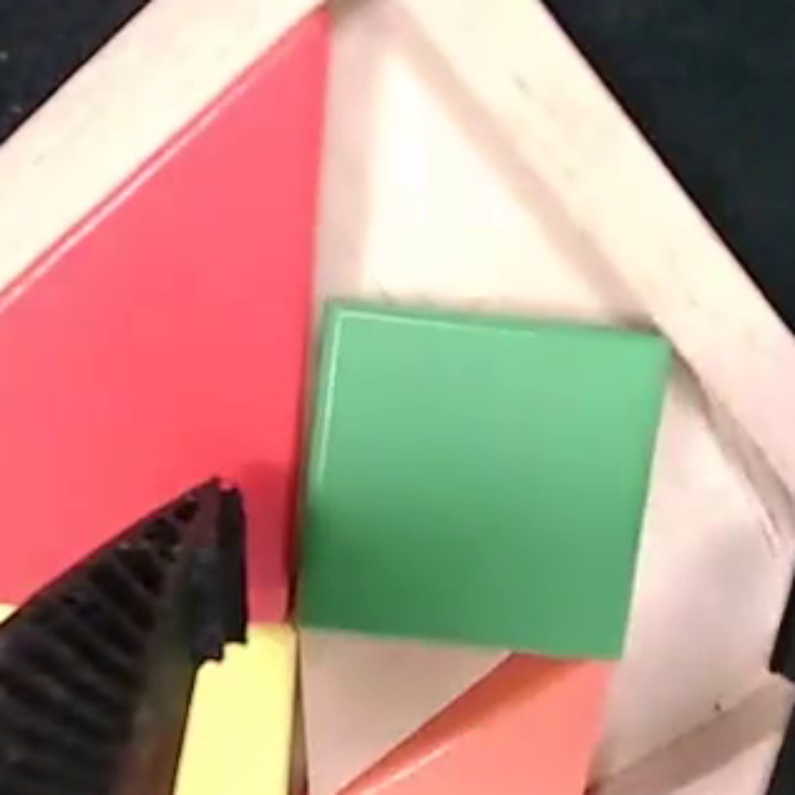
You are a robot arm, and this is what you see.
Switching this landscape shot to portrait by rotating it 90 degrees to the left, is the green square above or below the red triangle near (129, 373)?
Above.
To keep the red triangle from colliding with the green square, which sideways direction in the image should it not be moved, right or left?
Right.
